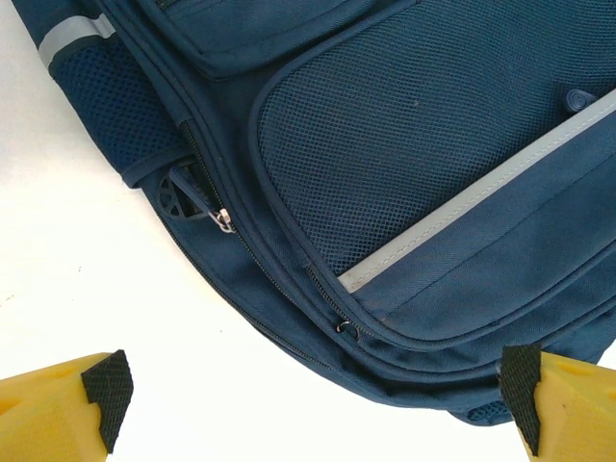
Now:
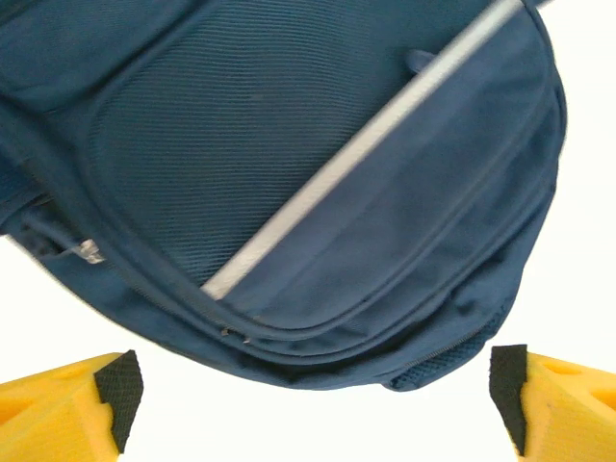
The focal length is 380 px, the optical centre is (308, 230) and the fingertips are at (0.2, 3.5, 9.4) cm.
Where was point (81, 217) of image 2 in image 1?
[227, 185]
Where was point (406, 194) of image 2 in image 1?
[547, 226]
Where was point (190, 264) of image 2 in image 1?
[327, 251]
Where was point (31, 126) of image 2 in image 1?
[200, 89]
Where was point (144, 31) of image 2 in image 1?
[326, 22]
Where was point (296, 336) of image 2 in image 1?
[416, 347]
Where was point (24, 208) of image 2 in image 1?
[169, 166]
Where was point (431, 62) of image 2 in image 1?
[591, 104]
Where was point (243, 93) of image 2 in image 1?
[405, 97]
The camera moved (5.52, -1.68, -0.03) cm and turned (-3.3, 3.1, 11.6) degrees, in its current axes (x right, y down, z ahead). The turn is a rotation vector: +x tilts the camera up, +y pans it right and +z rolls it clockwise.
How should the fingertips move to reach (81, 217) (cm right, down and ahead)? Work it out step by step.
Same point in image 1: (227, 185)
Lens distortion: small
Without the rotation = (227, 185) rotated by (3.3, -3.1, -11.6) degrees = (195, 182)
Parallax in x = 195 - 81 = 114 px
Pixels from centre = 195 - 308 = -113 px
Depth = (focal length * move right - pixels from centre * move ahead) / parallax = (380 * 5.52 - (-113) * (-0.03)) / 114 = (2097.6 - 3.39) / 114 = 2094.21 / 114 = 18.4 cm
Right of the camera = (x - centre x) * depth / focal length = (81 - 308) * 18.4 / 380 = -11.0 cm
Down from the camera = (y - centre y) * depth / focal length = (217 - 230) * 18.4 / 380 = -0.6 cm
From the fingertips = (right, down, depth) - fingertips = (-11.0, -0.6, 18.4) - (0.2, 3.5, 9.4) = (-11.2, -4.1, 9.0) cm
Would closing now pinch that exact spot? no
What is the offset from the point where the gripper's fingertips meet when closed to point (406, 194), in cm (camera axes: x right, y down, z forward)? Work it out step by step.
Same point in image 1: (547, 226)
Lens distortion: small
Without the rotation = (547, 226) rotated by (3.3, -3.1, -11.6) degrees = (513, 160)
Parallax in x = 513 - 406 = 107 px
Pixels from centre = 513 - 308 = 205 px
Depth = (focal length * move right - pixels from centre * move ahead) / parallax = (380 * 5.52 - 205 * (-0.03)) / 107 = (2097.6 - (-6.15)) / 107 = 2103.75 / 107 = 19.7 cm
Right of the camera = (x - centre x) * depth / focal length = (406 - 308) * 19.7 / 380 = 5.1 cm
Down from the camera = (y - centre y) * depth / focal length = (194 - 230) * 19.7 / 380 = -1.9 cm
From the fingertips = (right, down, depth) - fingertips = (5.1, -1.9, 19.7) - (0.2, 3.5, 9.4) = (4.9, -5.4, 10.3) cm
Would closing now pinch that exact spot? no
